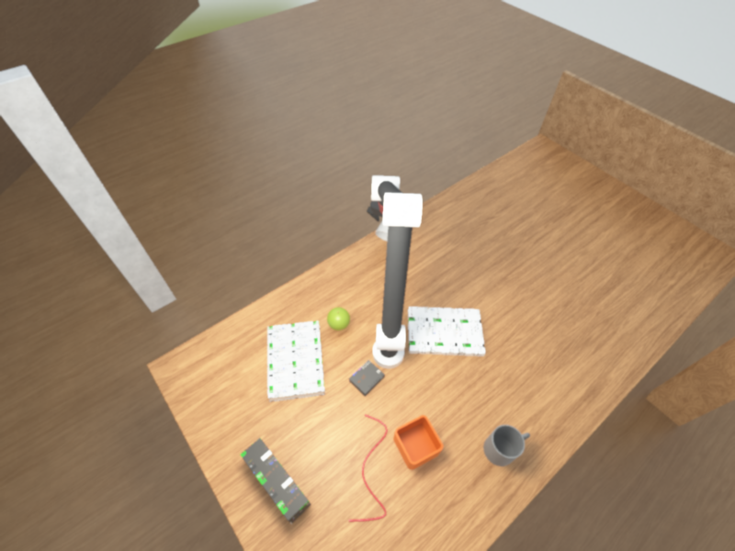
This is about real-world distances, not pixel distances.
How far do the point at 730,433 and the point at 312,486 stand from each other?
213.1cm

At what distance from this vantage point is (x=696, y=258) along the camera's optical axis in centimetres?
157.7

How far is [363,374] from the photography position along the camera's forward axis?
1255 mm

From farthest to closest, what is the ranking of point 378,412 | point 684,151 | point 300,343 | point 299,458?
point 684,151, point 300,343, point 378,412, point 299,458

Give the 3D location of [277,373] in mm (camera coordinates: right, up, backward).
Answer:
(-269, -291, -1246)

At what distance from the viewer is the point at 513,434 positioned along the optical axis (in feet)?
3.703

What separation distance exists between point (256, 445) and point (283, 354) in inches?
11.01

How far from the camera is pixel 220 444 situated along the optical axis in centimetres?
115.5

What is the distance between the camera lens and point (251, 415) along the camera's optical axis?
47.34 inches

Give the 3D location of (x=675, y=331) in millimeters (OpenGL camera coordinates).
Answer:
(1024, -185, -1390)

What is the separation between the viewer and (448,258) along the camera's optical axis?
155.7 centimetres

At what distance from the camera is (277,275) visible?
254.1 centimetres

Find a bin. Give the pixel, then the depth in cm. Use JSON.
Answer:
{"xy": [417, 442], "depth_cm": 116.4}

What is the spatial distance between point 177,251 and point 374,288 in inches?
67.09

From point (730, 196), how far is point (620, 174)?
39.6 centimetres

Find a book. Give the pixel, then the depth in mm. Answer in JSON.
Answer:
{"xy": [445, 331], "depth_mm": 1351}

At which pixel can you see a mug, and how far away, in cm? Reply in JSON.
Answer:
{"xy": [505, 444], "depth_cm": 116.2}

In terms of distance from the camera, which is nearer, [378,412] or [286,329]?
[378,412]

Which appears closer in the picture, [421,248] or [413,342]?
[413,342]

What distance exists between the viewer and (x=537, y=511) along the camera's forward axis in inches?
71.64
